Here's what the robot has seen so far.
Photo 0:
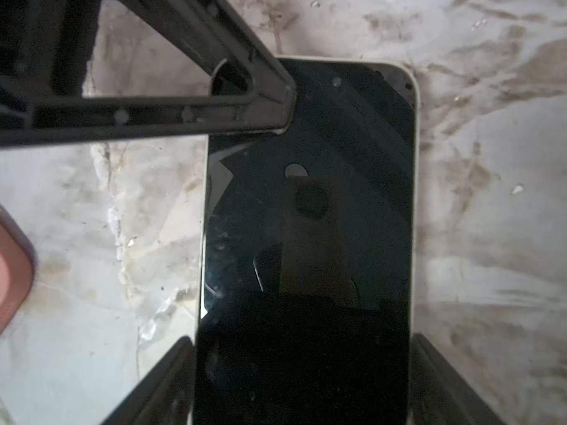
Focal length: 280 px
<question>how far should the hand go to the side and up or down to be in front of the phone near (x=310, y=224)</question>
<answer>Aligning the claw with the phone near (x=310, y=224) in the end effector's frame takes 0.4 centimetres right and 3.3 centimetres up.</answer>
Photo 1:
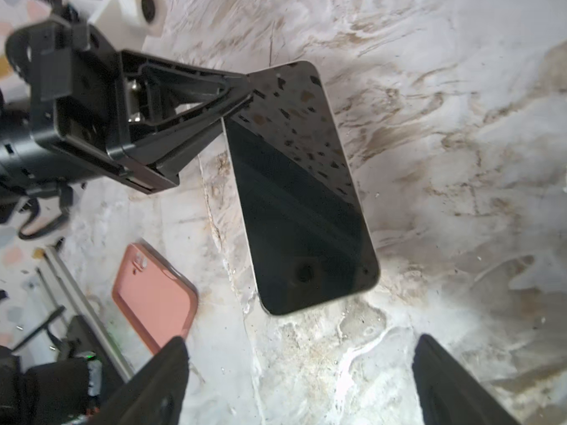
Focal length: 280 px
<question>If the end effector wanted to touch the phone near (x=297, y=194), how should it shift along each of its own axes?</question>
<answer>Getting the fingertips onto the phone near (x=297, y=194) requires moving 0.1 centimetres left, 1.2 centimetres up and 8.3 centimetres forward.</answer>
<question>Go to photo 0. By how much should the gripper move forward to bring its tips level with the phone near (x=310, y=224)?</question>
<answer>The fingertips would come level with the phone near (x=310, y=224) after a forward move of 2.2 centimetres.</answer>
